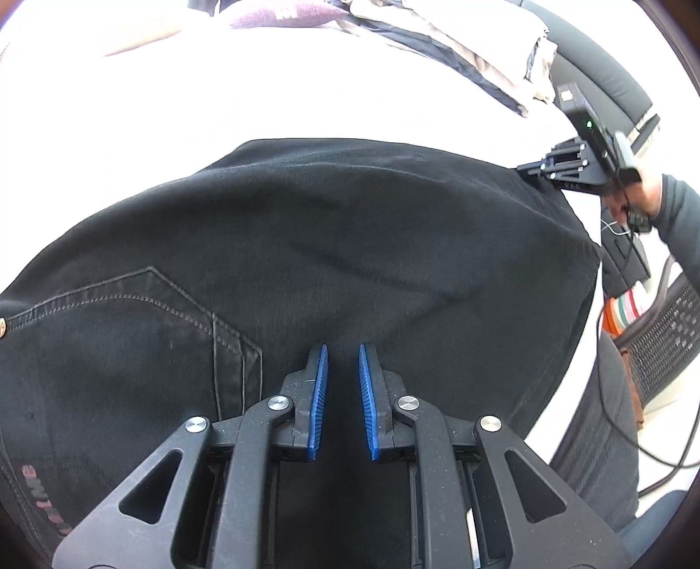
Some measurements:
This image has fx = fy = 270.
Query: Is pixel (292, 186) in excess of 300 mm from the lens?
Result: no
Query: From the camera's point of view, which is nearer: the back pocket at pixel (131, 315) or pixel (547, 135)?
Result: back pocket at pixel (131, 315)
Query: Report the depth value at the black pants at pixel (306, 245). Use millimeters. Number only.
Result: 128
